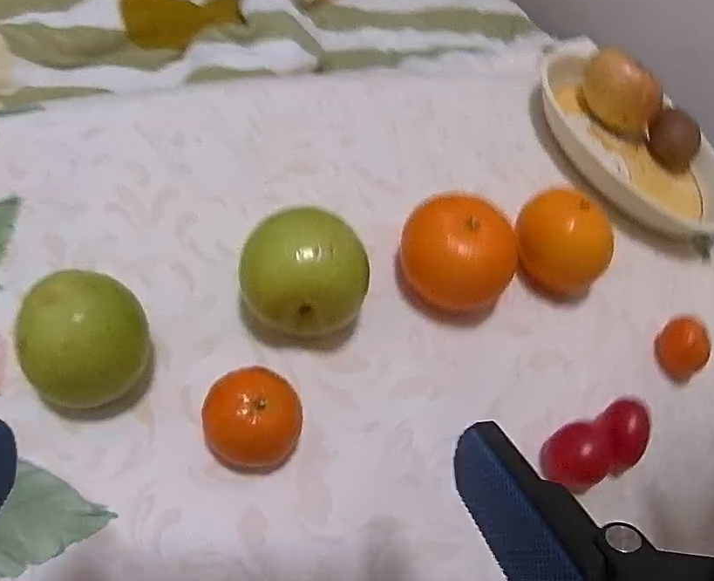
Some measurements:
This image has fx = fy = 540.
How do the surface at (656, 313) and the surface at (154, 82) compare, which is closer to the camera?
the surface at (656, 313)

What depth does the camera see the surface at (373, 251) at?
27.4 cm

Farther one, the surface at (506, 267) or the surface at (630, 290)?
the surface at (630, 290)

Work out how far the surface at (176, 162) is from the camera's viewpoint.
27.2 cm

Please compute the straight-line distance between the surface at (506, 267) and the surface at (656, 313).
14.6 cm

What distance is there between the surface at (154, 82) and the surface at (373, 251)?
44.8 cm

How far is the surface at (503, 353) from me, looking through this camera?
26.1 cm

